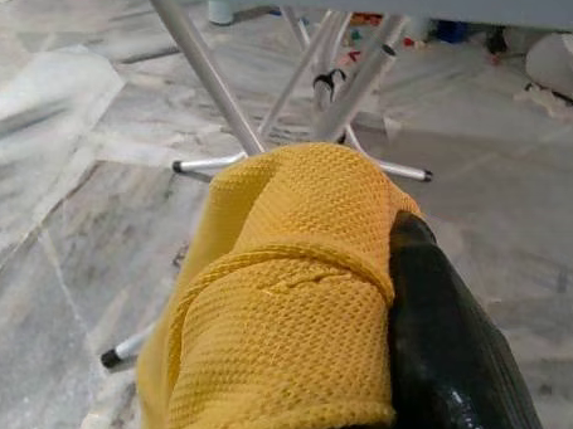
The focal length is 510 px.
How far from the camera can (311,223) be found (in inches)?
2.67

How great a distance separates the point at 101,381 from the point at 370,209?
3.142ft

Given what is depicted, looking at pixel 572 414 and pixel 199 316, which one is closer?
pixel 199 316

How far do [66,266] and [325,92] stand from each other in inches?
26.11

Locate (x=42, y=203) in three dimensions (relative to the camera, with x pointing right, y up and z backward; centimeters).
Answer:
(-55.9, 2.5, -122.4)

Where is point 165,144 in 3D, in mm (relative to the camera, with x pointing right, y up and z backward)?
(-317, 185, -1387)

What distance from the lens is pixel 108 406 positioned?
0.888m

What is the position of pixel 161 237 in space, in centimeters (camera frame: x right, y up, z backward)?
(-27.3, -5.1, -115.2)

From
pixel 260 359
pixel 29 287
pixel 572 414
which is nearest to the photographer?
pixel 260 359

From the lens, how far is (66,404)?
893mm

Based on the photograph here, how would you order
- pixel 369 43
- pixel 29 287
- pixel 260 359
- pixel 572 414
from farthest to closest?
1. pixel 29 287
2. pixel 572 414
3. pixel 369 43
4. pixel 260 359

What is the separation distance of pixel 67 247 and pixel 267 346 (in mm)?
1169

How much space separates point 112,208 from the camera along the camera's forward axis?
1.214 m

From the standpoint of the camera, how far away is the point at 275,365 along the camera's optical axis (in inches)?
2.31

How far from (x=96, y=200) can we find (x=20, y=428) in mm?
530

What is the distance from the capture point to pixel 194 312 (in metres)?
0.066

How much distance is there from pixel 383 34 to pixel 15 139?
1141 millimetres

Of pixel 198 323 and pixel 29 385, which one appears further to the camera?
pixel 29 385

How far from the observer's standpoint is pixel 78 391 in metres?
0.908

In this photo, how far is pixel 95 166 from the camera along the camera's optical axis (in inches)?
51.77

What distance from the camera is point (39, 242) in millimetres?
1141

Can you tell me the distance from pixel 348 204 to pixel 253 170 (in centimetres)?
2.4

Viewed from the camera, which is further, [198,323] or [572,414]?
[572,414]
